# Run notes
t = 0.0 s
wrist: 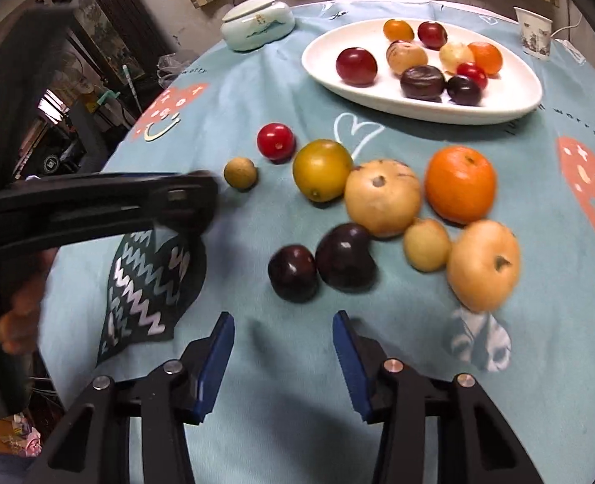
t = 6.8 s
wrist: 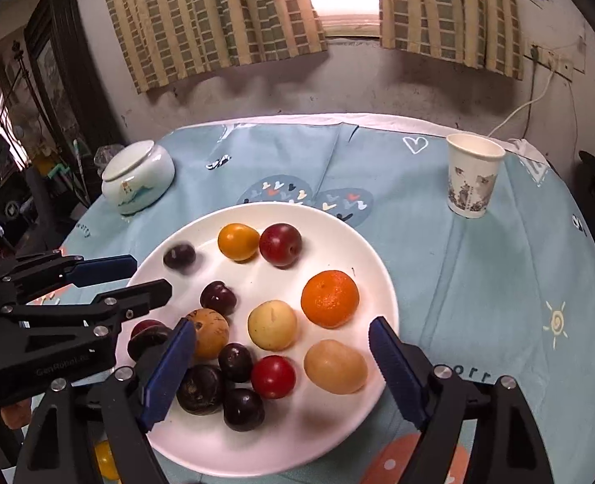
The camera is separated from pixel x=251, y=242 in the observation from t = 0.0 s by 167mm.
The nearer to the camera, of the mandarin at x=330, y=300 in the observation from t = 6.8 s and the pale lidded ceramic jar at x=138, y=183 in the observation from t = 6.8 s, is the mandarin.
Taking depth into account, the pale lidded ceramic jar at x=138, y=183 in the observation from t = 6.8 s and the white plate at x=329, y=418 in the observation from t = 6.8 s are 379mm apart.
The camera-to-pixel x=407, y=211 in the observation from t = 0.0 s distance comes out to 122mm.
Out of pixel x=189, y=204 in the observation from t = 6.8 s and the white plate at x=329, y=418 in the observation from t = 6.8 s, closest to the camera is the white plate at x=329, y=418 in the observation from t = 6.8 s.
